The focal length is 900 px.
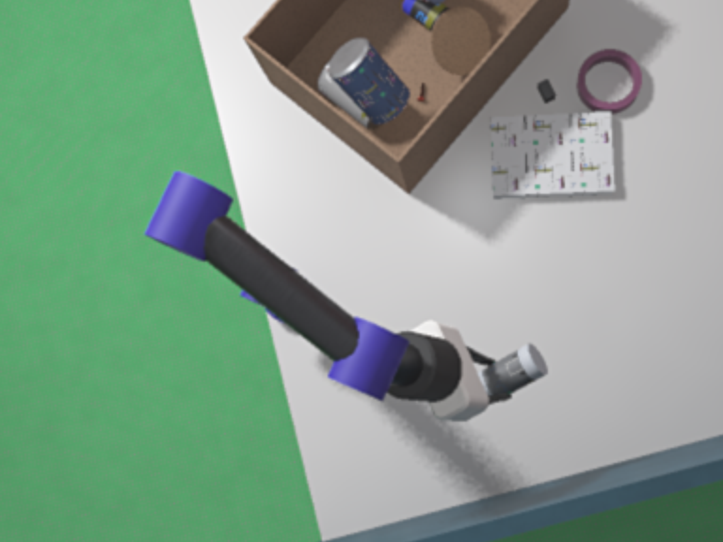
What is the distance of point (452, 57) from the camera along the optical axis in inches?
56.29

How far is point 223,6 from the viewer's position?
5.087 feet

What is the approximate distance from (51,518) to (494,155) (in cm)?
146.7

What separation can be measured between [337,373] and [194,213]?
0.203 meters

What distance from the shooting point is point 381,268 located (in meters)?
1.429

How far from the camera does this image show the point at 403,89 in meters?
1.338

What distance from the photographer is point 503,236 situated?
55.57 inches

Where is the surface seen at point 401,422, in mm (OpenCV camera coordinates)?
(62, 233, 1379)

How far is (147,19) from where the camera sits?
2.421m

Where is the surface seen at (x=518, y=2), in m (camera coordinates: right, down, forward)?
(0.255, -0.434, 1.477)

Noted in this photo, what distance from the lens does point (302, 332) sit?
878mm

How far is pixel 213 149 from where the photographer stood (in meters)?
2.328

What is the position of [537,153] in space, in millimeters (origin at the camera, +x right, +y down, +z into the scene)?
(274, -183, 1407)

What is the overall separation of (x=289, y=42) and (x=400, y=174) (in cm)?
30.1

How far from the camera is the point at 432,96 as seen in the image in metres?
1.467
